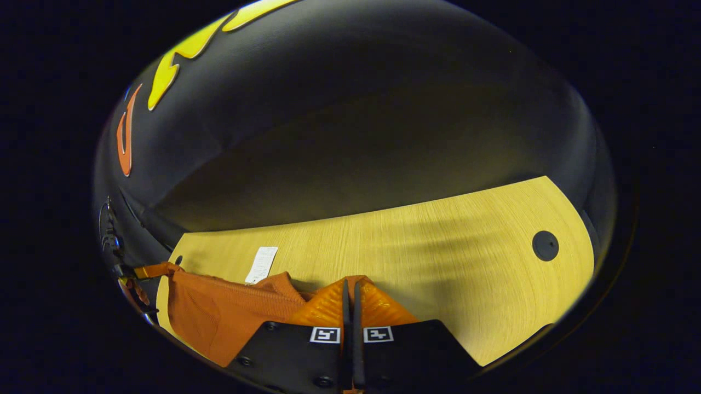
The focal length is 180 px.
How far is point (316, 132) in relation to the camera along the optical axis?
172 millimetres

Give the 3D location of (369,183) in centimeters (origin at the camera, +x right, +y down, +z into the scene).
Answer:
(2.5, -2.7, 23.0)

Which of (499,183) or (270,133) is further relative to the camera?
(499,183)

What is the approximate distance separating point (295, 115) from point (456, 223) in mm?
254

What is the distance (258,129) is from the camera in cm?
16.2

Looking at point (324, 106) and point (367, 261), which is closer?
point (324, 106)

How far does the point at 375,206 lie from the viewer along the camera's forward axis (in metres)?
0.27

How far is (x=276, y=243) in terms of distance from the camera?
295mm

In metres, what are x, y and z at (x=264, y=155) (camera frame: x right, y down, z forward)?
(-0.106, -0.065, 0.190)

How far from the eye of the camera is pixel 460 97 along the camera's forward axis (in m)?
0.13

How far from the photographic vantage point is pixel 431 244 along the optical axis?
205 millimetres

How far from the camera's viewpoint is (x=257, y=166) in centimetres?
20.2

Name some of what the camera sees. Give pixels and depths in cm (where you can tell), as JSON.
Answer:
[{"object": "dark round grommet", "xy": [546, 245]}, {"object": "table", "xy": [438, 257], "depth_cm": 18.9}]

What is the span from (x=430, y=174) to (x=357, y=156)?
0.333 feet

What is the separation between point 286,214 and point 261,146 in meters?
0.15

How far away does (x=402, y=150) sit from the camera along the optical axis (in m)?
0.19

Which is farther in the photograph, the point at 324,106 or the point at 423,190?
the point at 423,190

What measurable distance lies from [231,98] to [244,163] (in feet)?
0.34
